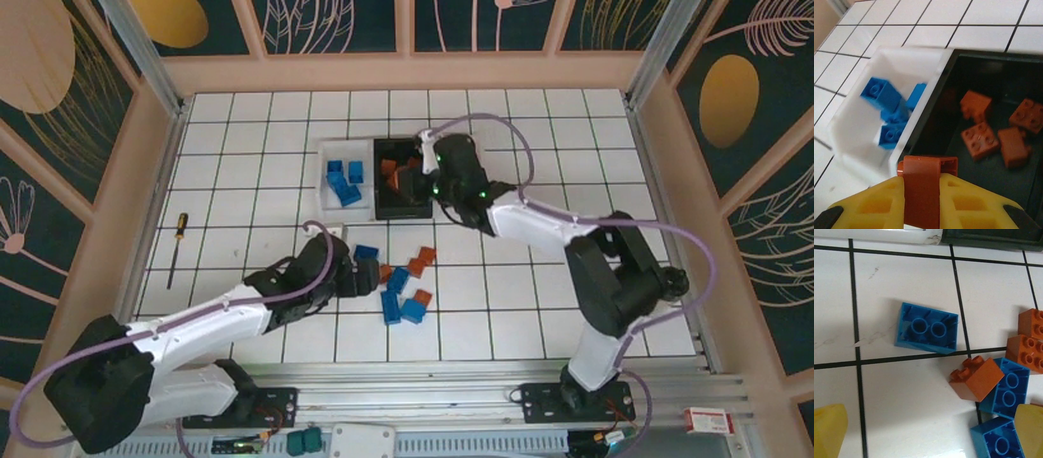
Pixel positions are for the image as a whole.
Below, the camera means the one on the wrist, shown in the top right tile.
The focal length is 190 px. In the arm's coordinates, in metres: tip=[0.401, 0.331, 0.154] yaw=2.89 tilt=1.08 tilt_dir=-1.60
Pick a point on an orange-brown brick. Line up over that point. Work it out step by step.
Orange-brown brick: at (926, 174)
Spot straight below the gripper: (921, 186)
Error right in the picture ≈ 0.007 m
Error up in the picture ≈ 0.002 m
Picture right, in the arm's axes = (cos(yaw), sin(yaw)) = (cos(2.89), sin(2.89)) = (-0.969, 0.249)
Picture up, in the arm's axes = (-sin(yaw), cos(yaw)) = (-0.249, -0.969)
Move = error right · picture right + error up · picture up = 0.007 · (-0.969, 0.249) + 0.002 · (-0.249, -0.969) = (-0.007, 0.000) m
Goal = tip + move = (0.401, 0.331) + (-0.007, 0.000) = (0.394, 0.331) m
Length of the move = √((-0.007)² + 0.000²) = 0.007 m
Already lined up (within 0.02 m)? 0.007 < 0.02, so yes
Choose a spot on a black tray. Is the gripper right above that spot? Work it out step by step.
Black tray: at (994, 76)
Spot straight below the gripper: (921, 186)
Error right in the picture ≈ 0.055 m
Error up in the picture ≈ 0.127 m
Picture right, in the arm's axes = (cos(yaw), sin(yaw)) = (cos(2.89), sin(2.89)) = (-0.969, 0.249)
Picture up, in the arm's axes = (-sin(yaw), cos(yaw)) = (-0.249, -0.969)
Move = error right · picture right + error up · picture up = 0.055 · (-0.969, 0.249) + 0.127 · (-0.249, -0.969) = (-0.085, -0.109) m
Goal = tip + move = (0.401, 0.331) + (-0.085, -0.109) = (0.316, 0.222) m
Length of the move = √((-0.085)² + (-0.109)²) = 0.138 m
Lined up (within 0.02 m)? 0.138 ≥ 0.02, so no
